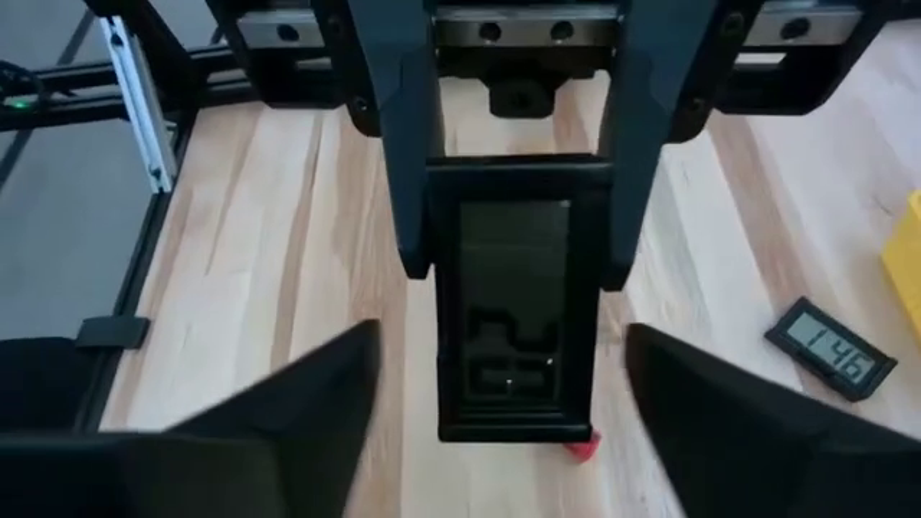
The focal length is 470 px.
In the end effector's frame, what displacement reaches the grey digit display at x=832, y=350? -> Right 22.8 cm, down 10.2 cm, forward 16.2 cm
